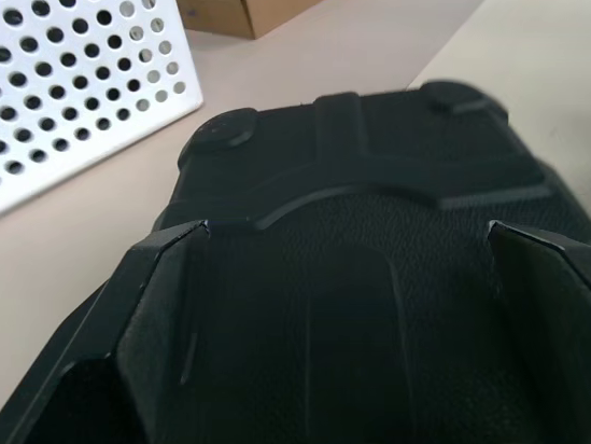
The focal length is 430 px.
Q: distance camera the surface at 318,434
[cm] A rough figure will do. Reply in plain English.
A: Approximately 7 centimeters.
Q: Could you estimate how far the surface at 349,288 is from the camera? [cm] A rough figure will do. Reply in plain English.
A: Close to 10 centimeters.
Q: What's the distance to the surface at 318,248 from the camera position? [cm] A rough figure will do. Reply in plain English.
A: Estimated at 11 centimeters.
Q: Given the surface at 44,142 and the surface at 347,209, return the one farther from the camera. Reply in plain English.
A: The surface at 44,142, I'd say.
Q: Is the surface at 195,165 or the surface at 140,397 the nearer one? Reply in plain English.
A: Going with the surface at 140,397.
Q: Estimate the real-world distance between the surface at 195,165 and the surface at 318,248. [cm] A rough figure will do. Reply in plain English.
A: I'd say 7 centimeters.
